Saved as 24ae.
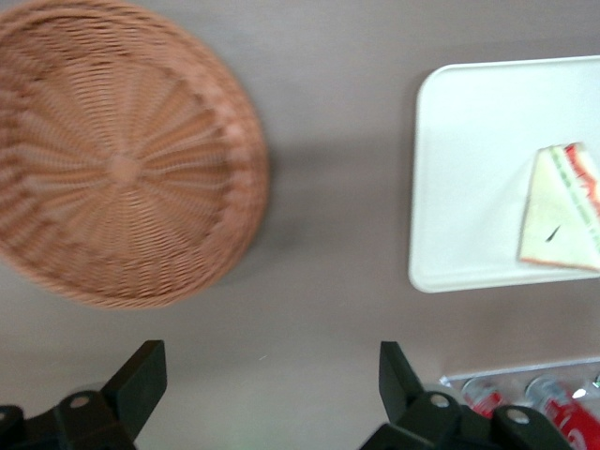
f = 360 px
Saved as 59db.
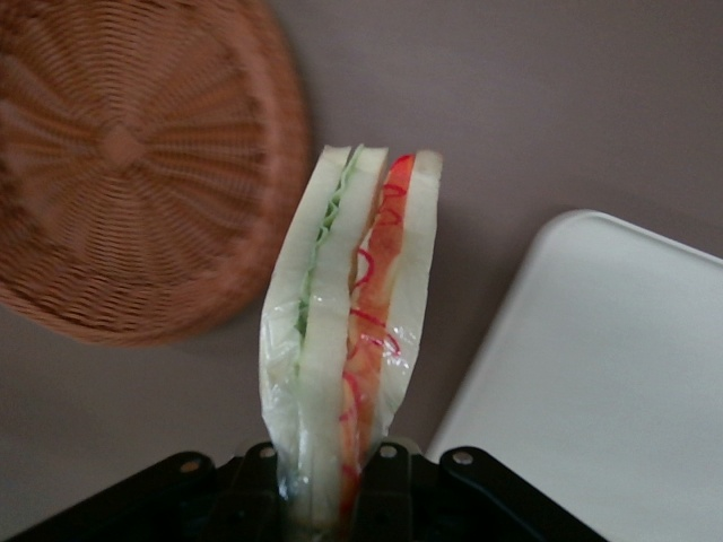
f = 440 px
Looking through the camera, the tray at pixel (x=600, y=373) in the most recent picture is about 33.7cm away.
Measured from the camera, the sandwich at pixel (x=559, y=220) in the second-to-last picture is 44.3cm away.
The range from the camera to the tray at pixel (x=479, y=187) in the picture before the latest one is 42.5cm.
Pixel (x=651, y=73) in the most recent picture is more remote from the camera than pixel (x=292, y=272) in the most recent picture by 15.8cm.
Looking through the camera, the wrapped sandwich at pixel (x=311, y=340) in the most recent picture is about 11.4cm away.
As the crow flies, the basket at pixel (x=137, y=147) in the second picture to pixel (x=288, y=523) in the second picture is 31.8cm.
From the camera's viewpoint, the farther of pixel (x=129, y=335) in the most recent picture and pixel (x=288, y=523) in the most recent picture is pixel (x=129, y=335) in the most recent picture.
